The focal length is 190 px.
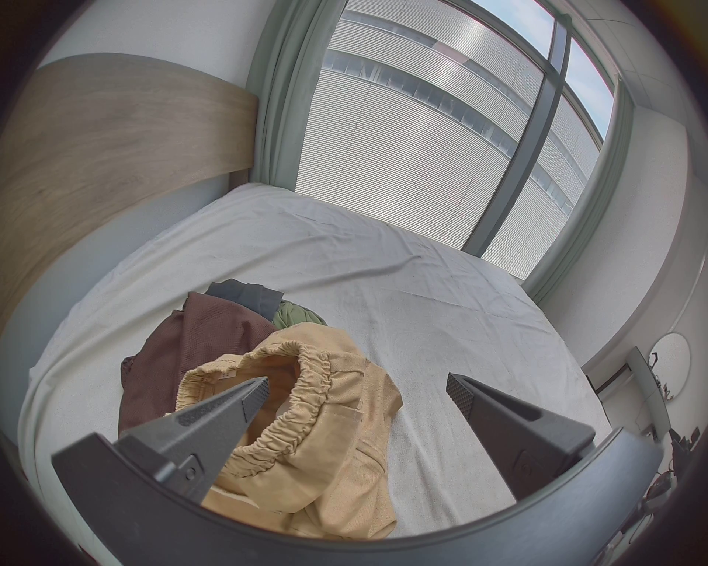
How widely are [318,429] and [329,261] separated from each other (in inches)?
18.69

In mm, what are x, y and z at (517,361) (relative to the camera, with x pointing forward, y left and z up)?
(465, -518, -247)

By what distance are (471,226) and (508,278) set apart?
482mm

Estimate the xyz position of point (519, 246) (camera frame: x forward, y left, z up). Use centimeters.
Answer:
(125.6, -136.6, 30.6)

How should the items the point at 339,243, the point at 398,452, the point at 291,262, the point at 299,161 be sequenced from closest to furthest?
the point at 398,452
the point at 291,262
the point at 339,243
the point at 299,161

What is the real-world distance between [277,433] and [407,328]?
1.292 ft

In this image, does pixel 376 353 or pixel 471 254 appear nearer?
pixel 376 353

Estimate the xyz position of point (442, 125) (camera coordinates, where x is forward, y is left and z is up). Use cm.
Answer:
(87.4, -52.9, 94.8)

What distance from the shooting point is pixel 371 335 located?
39.1cm

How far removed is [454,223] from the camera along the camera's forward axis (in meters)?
1.26

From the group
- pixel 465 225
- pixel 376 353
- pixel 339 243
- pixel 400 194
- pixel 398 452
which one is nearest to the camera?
pixel 398 452

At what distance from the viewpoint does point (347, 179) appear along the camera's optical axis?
41.78 inches

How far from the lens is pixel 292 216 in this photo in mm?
711

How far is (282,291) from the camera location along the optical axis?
0.40 meters

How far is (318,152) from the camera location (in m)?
0.96

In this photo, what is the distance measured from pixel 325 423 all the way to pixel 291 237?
1.840 feet

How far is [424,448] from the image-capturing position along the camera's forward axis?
0.775 feet

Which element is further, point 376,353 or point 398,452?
point 376,353

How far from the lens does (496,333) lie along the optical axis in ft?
1.80

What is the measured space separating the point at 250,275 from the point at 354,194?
36.49 inches

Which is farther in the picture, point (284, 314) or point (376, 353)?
point (376, 353)

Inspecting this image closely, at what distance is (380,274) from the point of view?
1.919 feet

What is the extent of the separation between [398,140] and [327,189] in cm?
51.6
